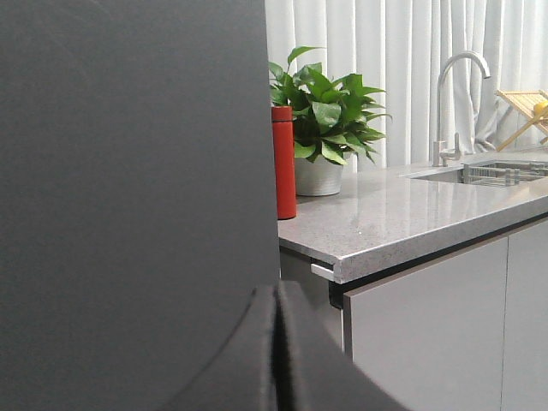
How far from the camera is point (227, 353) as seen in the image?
7.8cm

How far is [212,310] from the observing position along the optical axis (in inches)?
18.66

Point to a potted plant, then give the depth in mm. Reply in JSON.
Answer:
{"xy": [326, 120], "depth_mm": 1005}

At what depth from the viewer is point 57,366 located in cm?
38.5

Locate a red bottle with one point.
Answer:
[282,163]

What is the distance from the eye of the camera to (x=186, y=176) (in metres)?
0.447

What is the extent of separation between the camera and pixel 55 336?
38.2 centimetres

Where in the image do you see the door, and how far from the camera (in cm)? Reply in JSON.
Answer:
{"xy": [129, 188], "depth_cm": 41.2}

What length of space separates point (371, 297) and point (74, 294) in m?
0.502

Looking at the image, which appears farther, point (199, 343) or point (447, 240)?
point (447, 240)

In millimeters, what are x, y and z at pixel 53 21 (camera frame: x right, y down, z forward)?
(-179, -143, 351)

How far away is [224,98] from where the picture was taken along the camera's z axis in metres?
0.456

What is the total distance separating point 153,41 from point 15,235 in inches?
8.33

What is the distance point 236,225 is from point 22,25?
0.276 m

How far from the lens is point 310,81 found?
1.060 m

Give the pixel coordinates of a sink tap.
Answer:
(440, 103)

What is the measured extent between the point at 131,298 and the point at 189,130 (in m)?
0.178

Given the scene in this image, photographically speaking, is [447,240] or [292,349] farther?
[447,240]

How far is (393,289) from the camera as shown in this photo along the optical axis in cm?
76.0

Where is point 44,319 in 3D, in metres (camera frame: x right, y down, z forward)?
(-0.200, 0.109, 0.374)

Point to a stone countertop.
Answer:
(411, 214)
